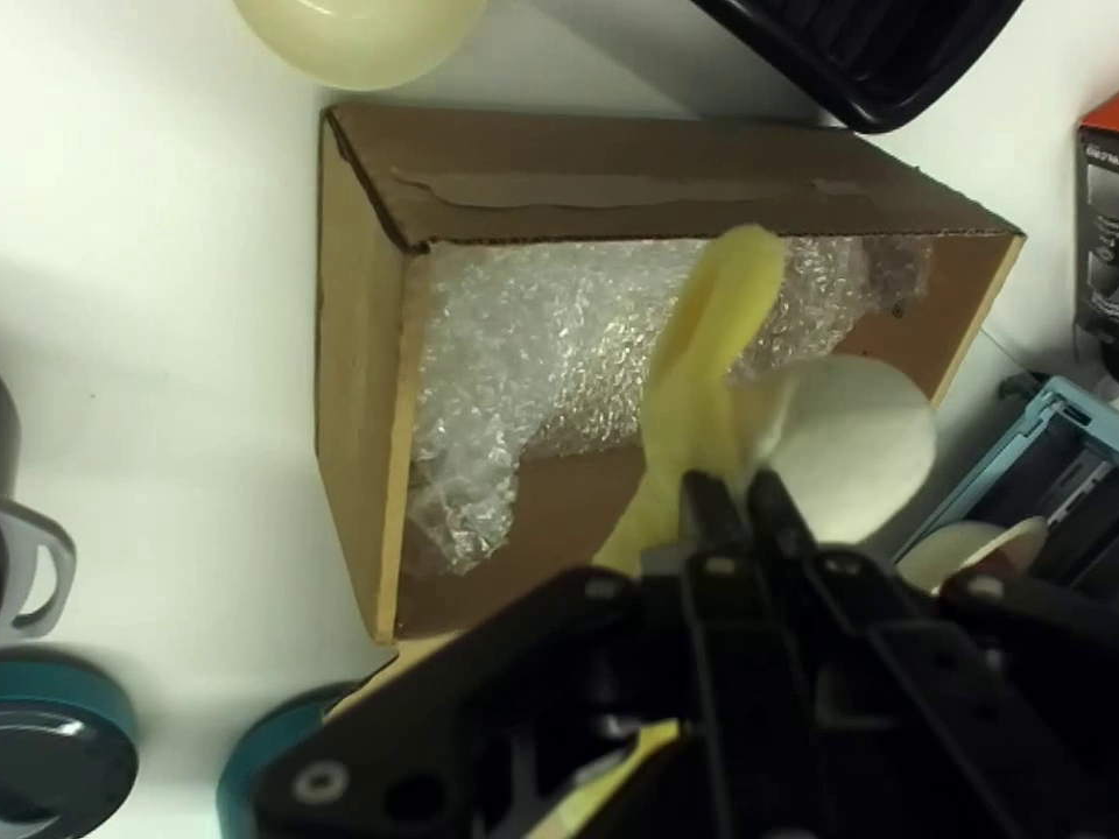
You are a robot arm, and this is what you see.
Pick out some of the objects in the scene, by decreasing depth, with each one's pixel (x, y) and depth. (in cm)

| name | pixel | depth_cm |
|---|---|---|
| black plastic tray | [875, 65] | 38.2 |
| clear bubble wrap | [535, 350] | 36.8 |
| cardboard box | [396, 183] | 24.8 |
| white round object | [853, 443] | 17.5 |

